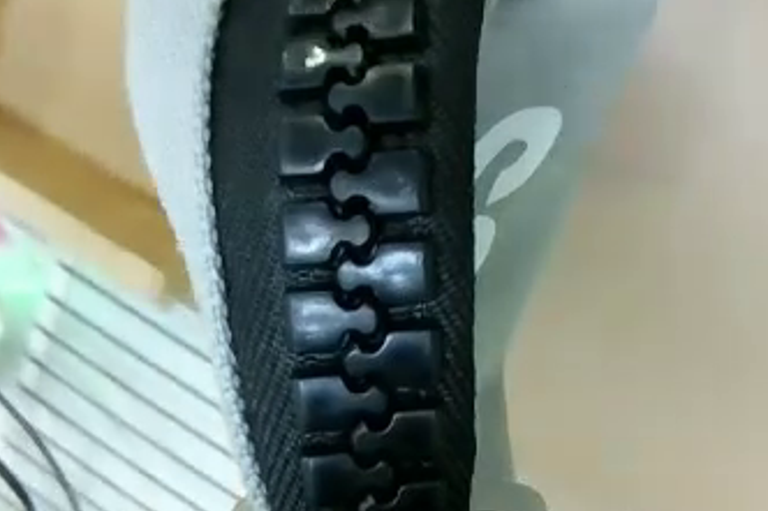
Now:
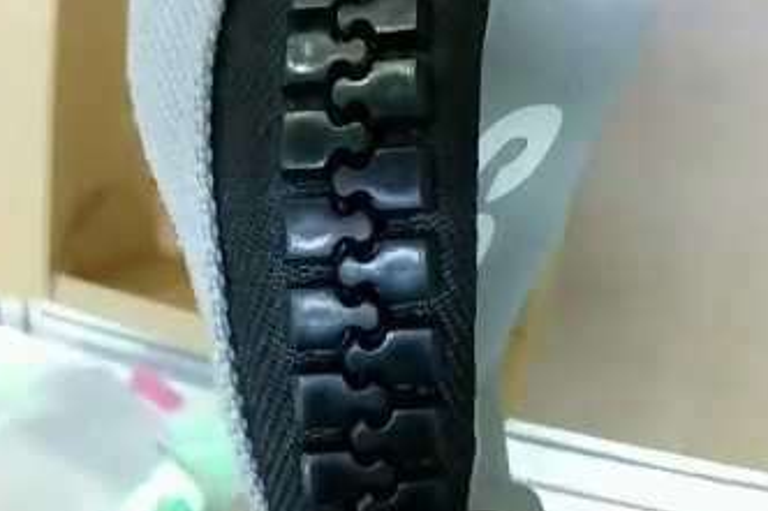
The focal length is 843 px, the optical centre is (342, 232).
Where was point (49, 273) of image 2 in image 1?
out of view
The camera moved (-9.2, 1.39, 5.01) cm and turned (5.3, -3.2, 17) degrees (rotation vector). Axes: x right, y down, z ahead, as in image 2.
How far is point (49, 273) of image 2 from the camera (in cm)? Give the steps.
Match in image 1: out of view, so can't triangulate
Depth by eye ≈ 30.9 cm
